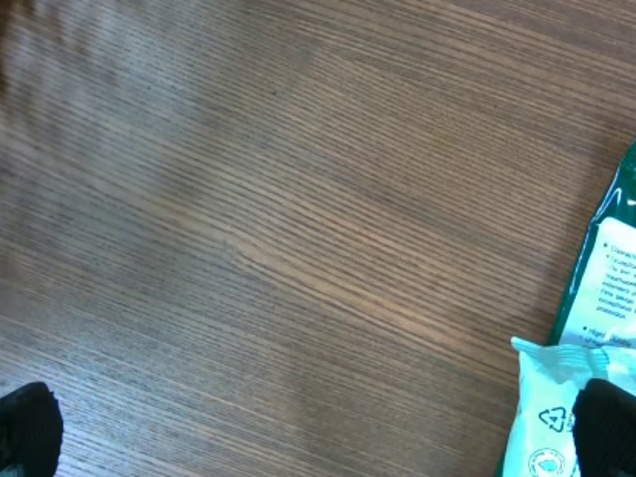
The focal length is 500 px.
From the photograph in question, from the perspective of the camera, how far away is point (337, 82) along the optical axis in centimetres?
21.2

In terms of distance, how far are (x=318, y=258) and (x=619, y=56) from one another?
15.2 centimetres

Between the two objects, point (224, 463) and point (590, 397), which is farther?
point (224, 463)

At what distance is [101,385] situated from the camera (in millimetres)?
221

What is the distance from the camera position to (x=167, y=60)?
0.215 m

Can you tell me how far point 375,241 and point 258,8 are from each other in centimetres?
11.1

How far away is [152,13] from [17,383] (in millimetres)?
174

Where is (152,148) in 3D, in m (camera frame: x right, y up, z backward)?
(-0.072, 0.039, -0.217)

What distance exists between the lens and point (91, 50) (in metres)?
0.217

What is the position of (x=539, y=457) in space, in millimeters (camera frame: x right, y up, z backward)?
(81, -80, -181)

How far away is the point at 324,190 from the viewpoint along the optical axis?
0.214 m

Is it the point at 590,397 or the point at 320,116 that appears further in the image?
the point at 320,116

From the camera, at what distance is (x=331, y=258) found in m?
0.214

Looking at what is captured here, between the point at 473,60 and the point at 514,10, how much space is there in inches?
1.08

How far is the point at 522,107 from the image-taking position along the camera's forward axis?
208 mm

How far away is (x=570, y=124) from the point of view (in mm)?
208

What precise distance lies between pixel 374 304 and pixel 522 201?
0.076 meters

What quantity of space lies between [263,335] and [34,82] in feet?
0.490

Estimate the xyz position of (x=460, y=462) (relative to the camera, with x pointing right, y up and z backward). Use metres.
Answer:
(0.061, -0.096, -0.214)

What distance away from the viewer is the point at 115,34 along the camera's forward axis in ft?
0.709
